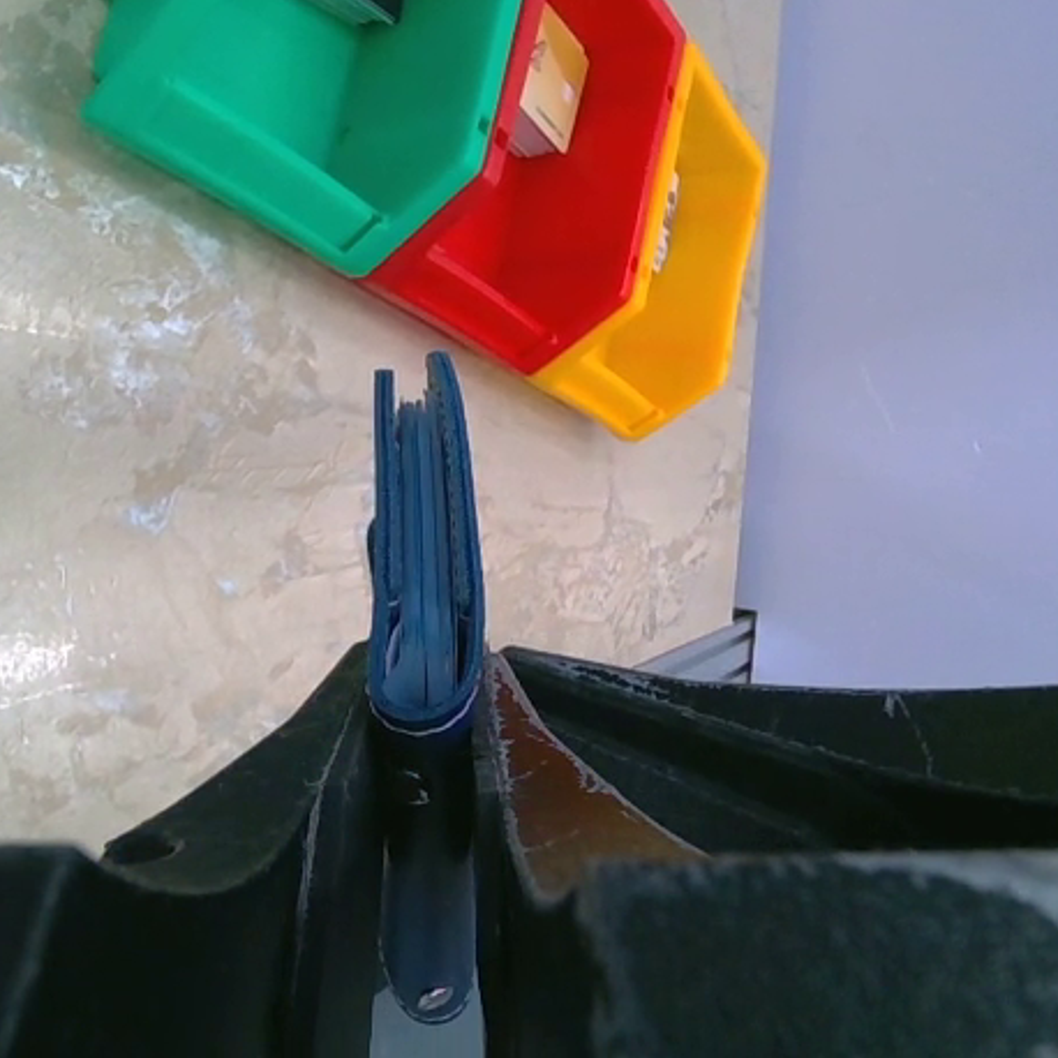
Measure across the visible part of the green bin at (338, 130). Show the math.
Real size ~ 14.1 cm
Edges: (84, 114), (493, 114)
Apparent size = 493 - 84 = 409 px
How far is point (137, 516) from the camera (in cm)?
32.8
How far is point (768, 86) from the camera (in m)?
0.709
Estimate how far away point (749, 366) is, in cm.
75.0
